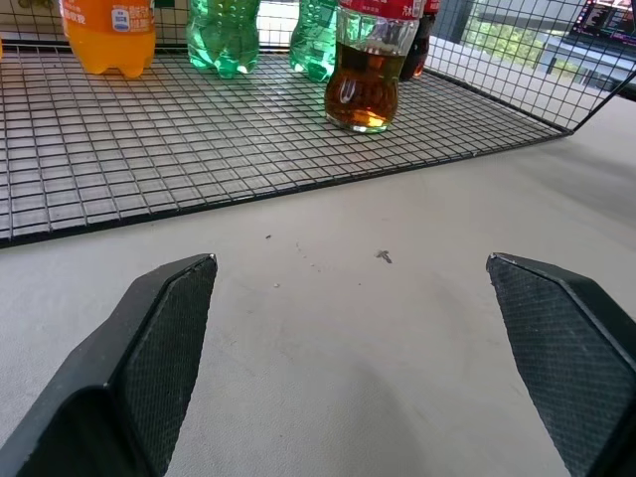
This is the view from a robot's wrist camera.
How much farther than point (516, 310) is point (244, 83) from the camera? No need to be exact.
10 inches.
is point (33, 100) nearer to camera compared to point (194, 194)
No.
Say whether point (44, 129) sits closer to the lens than point (389, 147) does.
Yes.
